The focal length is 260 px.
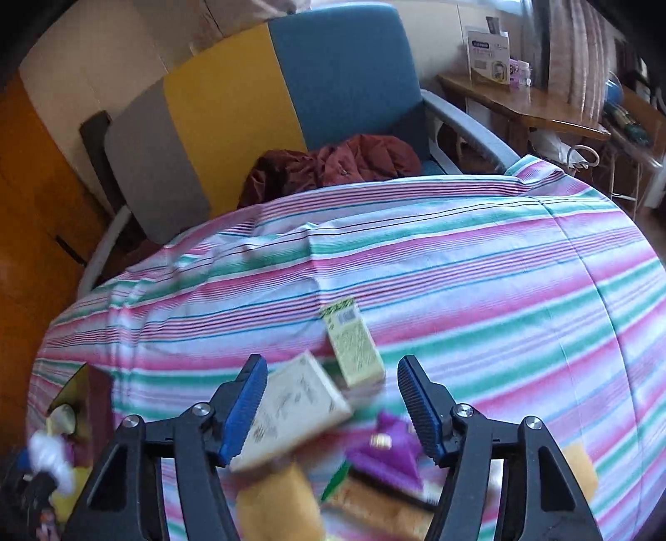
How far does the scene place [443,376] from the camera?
191 millimetres

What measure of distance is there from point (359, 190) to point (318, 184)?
0.399ft

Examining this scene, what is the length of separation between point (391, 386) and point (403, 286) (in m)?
0.098

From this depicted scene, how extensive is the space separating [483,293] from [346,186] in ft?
0.708

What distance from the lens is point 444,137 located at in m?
0.882

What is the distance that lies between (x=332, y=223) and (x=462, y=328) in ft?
0.606

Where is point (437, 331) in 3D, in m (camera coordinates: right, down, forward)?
(0.094, 0.035, 0.213)

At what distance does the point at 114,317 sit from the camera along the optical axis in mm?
323

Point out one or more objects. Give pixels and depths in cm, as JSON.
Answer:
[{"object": "white box", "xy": [291, 409], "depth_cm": 15.9}, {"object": "table", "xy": [478, 291], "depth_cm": 22.1}]

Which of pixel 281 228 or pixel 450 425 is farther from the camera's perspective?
pixel 281 228

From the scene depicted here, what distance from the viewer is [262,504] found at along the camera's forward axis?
0.428ft

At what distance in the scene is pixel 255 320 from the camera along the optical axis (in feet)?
0.865

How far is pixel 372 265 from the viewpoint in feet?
0.873

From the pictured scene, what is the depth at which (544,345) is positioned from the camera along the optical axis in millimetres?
174

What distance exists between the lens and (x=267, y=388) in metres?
0.171

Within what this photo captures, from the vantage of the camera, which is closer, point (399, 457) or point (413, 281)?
point (399, 457)

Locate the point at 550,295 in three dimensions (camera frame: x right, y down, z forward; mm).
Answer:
(229, 4, 196)

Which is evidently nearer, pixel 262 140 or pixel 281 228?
pixel 281 228
